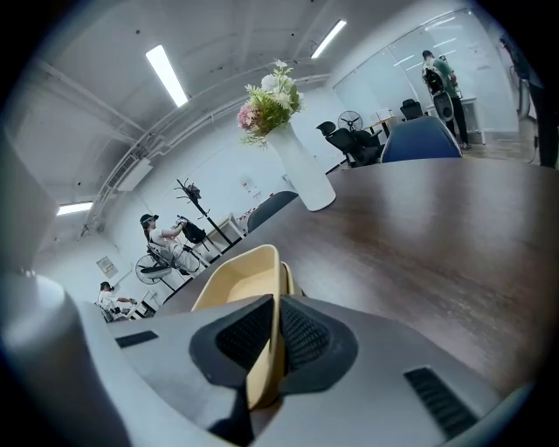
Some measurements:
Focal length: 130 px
How far away does point (240,186) sit from the point where this was shot? Roughly is fine.
Answer:
10 ft.
Next: point (215,222) or point (256,253), which is closer to the camera?
Answer:
Point (256,253).
Which has the larger distance to the camera, point (349,260) or point (205,261)?
Answer:
Point (205,261).
Who's farther from the camera here, point (398,209) or point (231,202)?
Answer:
Point (231,202).
Please estimate how far point (231,202) lies from point (398,209). Roughly is fine.
Answer:
10 ft.
Based on this photo, what's the distance between point (240,186) and point (215,222)? Roughly is fine.
Answer:
3 ft.
how far apart point (205,261) and point (256,253)
Roughly is fine.
Answer:
9 ft.
